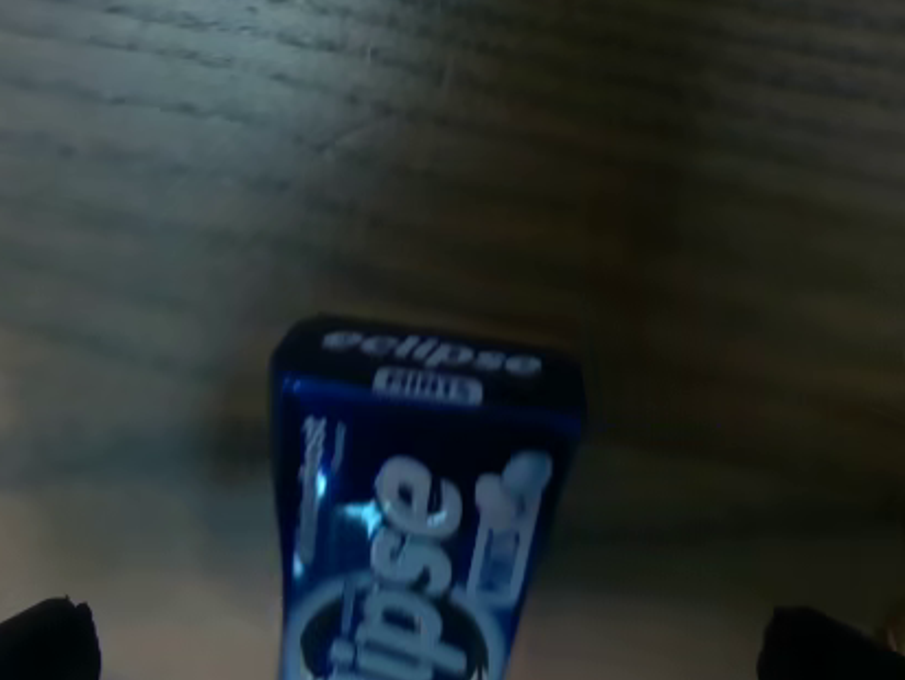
1. For the fingers to point straight at the blue mint pack located at (415, 560), how much horizontal and vertical travel is needed?
0.003 m left; 0.012 m up
